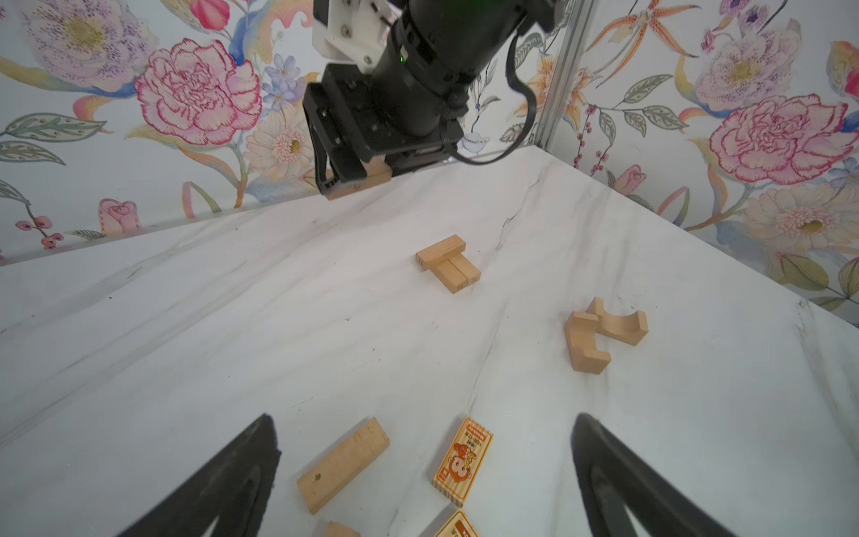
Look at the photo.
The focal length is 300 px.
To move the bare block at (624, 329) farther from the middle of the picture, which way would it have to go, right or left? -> Right
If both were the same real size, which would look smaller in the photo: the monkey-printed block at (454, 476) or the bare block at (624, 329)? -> The bare block
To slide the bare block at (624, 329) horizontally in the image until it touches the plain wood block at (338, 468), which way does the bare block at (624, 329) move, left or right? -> Left
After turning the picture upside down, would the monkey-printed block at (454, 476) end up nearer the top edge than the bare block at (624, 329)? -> Yes
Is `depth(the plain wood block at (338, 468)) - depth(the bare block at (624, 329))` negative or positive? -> Negative
